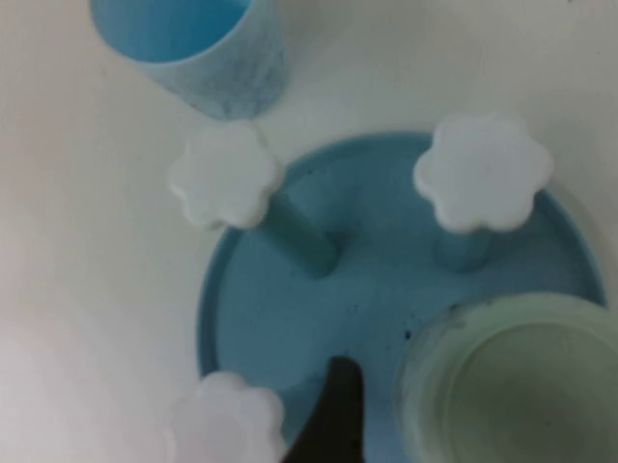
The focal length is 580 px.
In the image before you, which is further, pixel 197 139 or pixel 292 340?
pixel 292 340

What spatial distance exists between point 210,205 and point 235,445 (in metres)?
0.060

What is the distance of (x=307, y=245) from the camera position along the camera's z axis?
0.240 meters

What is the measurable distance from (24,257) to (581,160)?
30.4cm

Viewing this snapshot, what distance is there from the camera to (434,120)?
307mm

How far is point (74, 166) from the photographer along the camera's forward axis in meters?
0.344

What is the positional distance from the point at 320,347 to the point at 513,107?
0.157 metres

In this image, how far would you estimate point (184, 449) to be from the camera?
143 mm

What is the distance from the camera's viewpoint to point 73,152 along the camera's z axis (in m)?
0.346

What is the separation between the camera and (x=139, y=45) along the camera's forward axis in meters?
0.268

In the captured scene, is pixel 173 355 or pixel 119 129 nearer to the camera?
pixel 173 355

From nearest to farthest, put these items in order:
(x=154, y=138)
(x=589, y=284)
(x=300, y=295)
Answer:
(x=589, y=284), (x=300, y=295), (x=154, y=138)

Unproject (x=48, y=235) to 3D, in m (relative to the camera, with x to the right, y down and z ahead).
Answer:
(-0.148, -0.005, 0.338)

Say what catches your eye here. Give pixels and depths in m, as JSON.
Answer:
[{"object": "cup", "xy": [518, 387], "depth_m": 0.138}]

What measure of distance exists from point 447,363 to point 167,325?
201 mm

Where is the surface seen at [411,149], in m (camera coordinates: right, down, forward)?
(0.054, -0.048, 0.301)

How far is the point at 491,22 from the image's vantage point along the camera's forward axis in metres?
0.313

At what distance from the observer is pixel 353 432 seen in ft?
0.285
